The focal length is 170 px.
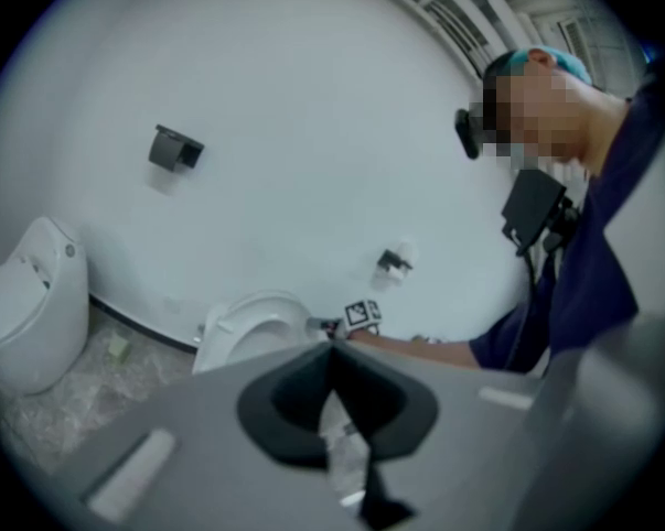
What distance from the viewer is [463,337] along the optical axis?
76.24 inches

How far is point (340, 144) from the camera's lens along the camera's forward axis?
23.22 inches

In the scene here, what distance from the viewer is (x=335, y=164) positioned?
0.621m

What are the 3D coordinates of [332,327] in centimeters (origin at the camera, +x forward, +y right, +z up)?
(41.7, 0.0, -16.2)

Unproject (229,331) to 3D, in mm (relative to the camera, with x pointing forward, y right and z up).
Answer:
(417, -293, -191)

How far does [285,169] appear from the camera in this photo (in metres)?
0.573

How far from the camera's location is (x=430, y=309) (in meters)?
1.255

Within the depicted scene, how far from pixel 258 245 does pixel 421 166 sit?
2.949 feet

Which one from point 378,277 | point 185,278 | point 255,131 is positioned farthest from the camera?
point 378,277

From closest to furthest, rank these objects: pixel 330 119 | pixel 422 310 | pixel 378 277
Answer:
pixel 330 119, pixel 378 277, pixel 422 310

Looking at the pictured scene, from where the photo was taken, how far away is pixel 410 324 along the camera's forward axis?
4.089 feet

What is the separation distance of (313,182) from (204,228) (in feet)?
1.594

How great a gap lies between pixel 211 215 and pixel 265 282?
373 mm

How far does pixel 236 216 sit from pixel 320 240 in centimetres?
36.9

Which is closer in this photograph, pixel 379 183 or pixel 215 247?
pixel 215 247

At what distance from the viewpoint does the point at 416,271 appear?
1016 millimetres

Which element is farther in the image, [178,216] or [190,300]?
[190,300]

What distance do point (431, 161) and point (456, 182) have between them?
0.259 metres

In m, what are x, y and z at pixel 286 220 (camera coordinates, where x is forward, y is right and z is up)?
(0.658, -0.191, 0.185)

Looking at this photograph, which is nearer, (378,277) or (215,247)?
(215,247)

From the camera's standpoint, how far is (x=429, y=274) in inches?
42.24

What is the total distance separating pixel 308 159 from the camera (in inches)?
22.91

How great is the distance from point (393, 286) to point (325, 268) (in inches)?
18.50
